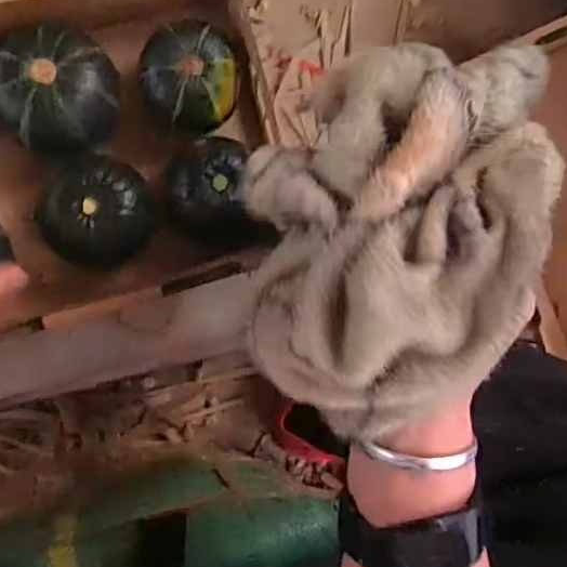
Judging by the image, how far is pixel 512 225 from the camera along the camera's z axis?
23.0 centimetres

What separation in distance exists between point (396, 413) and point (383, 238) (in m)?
0.077

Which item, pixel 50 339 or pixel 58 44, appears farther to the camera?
pixel 50 339

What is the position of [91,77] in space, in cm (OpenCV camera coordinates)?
(-13.7, -14.6, 45.0)

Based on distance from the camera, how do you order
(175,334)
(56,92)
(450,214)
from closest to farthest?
1. (450,214)
2. (56,92)
3. (175,334)

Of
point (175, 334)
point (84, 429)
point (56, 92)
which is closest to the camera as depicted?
point (56, 92)

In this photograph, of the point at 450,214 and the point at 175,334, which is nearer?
the point at 450,214

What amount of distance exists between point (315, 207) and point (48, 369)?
1.114 ft

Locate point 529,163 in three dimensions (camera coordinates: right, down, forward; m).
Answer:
(0.093, -0.045, 0.235)

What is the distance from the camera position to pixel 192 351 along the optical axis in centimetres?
50.0

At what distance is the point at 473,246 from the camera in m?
0.234

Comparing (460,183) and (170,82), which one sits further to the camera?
(170,82)

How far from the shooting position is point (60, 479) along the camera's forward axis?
58.7cm

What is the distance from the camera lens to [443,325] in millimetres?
232

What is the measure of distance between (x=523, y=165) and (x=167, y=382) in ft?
1.468

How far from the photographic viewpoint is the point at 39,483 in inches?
23.00

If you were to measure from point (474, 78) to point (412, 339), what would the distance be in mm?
113

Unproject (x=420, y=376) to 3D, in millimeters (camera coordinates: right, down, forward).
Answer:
(53, 36, 239)

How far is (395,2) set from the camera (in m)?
0.630

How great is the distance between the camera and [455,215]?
23.7cm

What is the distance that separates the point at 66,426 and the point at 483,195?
482mm

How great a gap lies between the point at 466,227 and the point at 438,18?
477mm

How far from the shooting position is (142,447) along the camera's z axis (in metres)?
0.603
